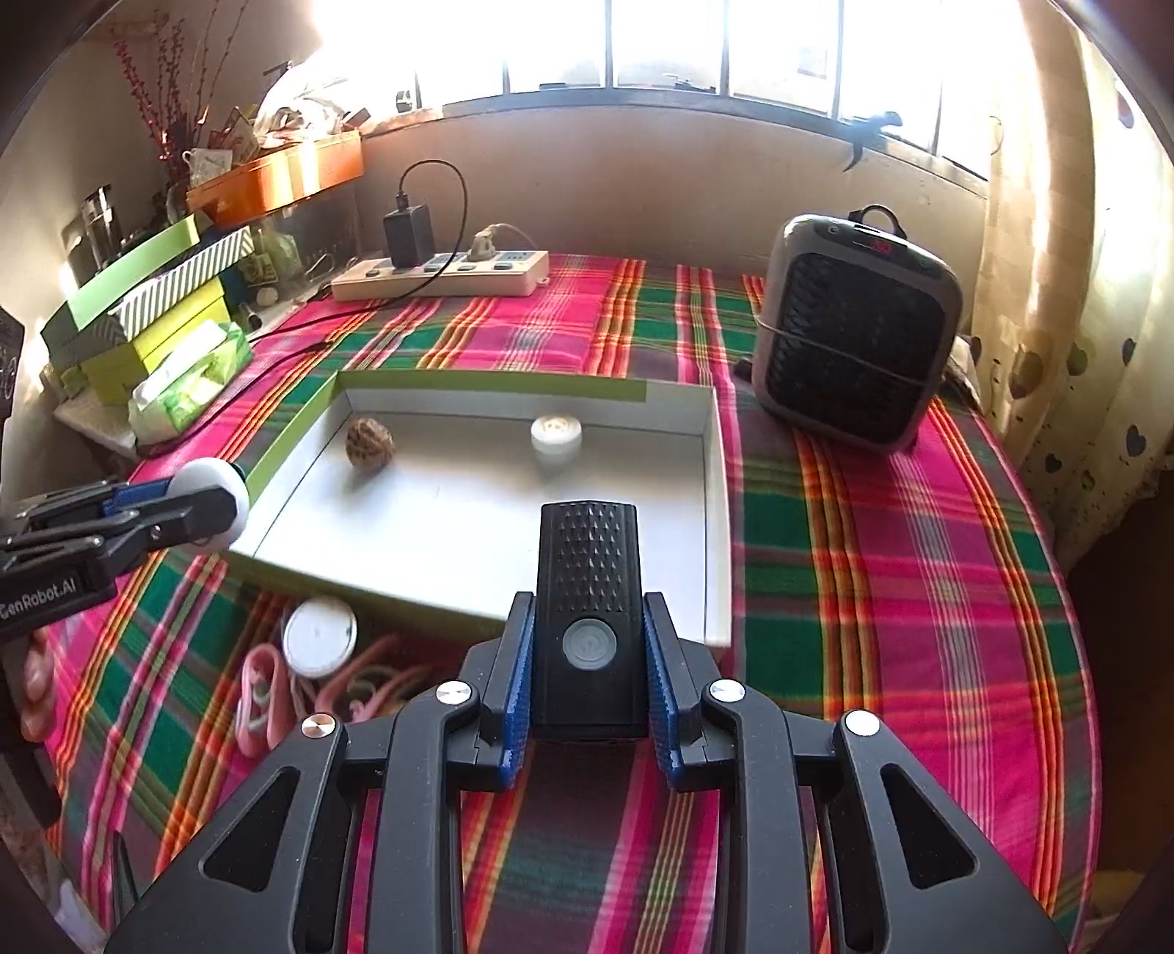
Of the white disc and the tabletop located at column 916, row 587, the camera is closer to the white disc.
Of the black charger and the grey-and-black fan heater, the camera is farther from the black charger.
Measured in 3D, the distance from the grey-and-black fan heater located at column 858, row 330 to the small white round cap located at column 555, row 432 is 17.7 cm.
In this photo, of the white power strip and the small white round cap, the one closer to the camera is the small white round cap.
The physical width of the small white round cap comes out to 2.6 cm.
